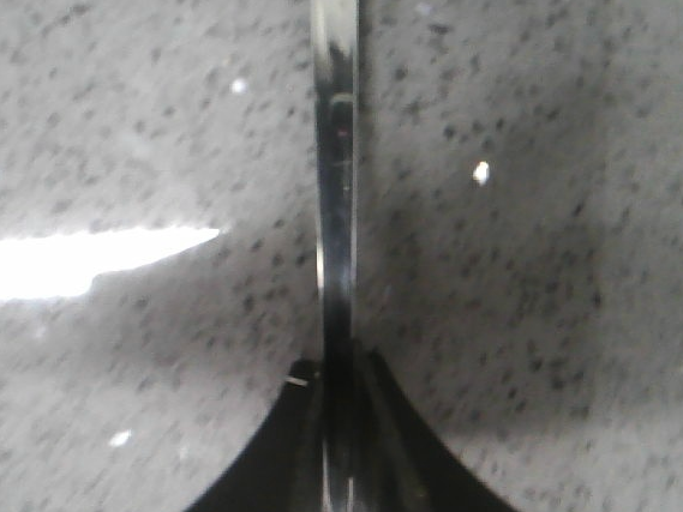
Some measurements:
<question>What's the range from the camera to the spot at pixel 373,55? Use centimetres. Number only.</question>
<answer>11.2</answer>
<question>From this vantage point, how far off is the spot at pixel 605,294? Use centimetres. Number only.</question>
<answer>12.7</answer>
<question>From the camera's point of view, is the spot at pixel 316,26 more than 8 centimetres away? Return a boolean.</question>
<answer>true</answer>
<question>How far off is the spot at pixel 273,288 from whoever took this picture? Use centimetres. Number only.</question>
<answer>12.3</answer>
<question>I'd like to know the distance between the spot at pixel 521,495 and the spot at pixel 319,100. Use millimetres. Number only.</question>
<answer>101</answer>
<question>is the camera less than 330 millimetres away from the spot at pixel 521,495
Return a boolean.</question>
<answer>true</answer>
